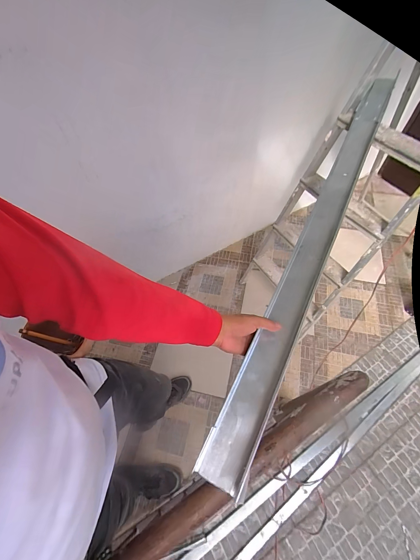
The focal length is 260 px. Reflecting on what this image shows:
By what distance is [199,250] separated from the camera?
1561mm

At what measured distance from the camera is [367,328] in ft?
4.66

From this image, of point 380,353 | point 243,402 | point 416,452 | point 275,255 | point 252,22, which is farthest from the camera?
point 275,255

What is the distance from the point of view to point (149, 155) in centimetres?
96.5

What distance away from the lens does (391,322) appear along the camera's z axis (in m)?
1.44

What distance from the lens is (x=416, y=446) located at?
1.13 meters

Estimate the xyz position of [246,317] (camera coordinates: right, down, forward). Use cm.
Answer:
(6.8, 7.0, 48.1)

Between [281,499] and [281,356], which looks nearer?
[281,356]

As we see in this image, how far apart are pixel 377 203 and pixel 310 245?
183.6 cm

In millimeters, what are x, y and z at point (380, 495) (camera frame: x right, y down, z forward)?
(690, 874, 1048)

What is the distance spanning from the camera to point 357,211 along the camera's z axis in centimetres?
95.8

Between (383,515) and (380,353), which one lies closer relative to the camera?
(383,515)

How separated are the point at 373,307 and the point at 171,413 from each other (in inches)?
49.46

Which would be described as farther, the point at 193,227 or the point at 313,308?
the point at 193,227

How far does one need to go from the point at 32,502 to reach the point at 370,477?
136.5cm

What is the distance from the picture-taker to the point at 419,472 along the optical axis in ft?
3.57

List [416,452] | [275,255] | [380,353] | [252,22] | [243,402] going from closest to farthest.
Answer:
1. [243,402]
2. [252,22]
3. [416,452]
4. [380,353]
5. [275,255]

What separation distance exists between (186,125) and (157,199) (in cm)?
45.6

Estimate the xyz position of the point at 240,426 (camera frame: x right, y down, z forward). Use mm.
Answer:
(52, 253, 448)

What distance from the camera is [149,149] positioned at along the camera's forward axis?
3.062ft

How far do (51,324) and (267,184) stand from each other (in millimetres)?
1356

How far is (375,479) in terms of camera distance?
1.08 m

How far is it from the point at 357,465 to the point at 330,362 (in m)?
0.42
